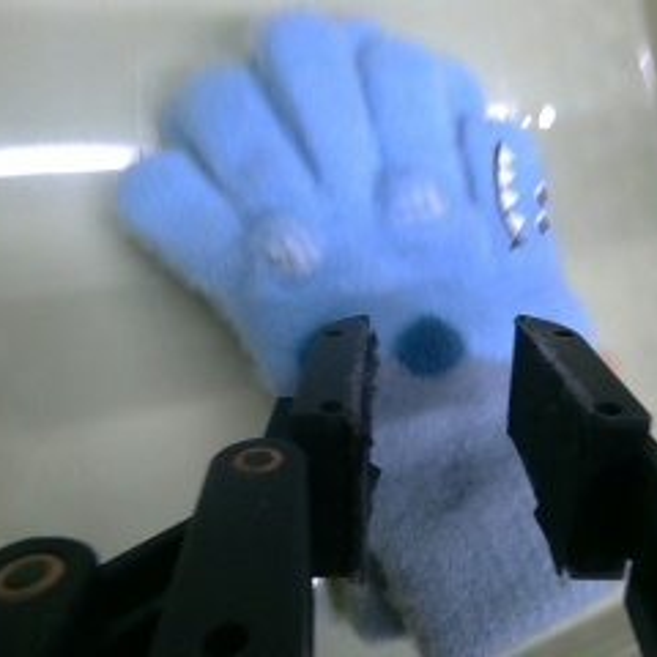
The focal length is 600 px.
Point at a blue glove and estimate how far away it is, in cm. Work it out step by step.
Pixel: (387, 234)
Edges: (254, 53), (580, 611)
Apparent span = √((580 - 254)² + (611 - 53)²) = 646 px
Real span ≈ 12.5 cm
Distance from the camera = focal length × real span / apparent span = 600 × 12.5 / 646 = 11.6 cm
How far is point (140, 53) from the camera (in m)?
0.128
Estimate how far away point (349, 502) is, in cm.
7.5
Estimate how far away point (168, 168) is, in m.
0.116
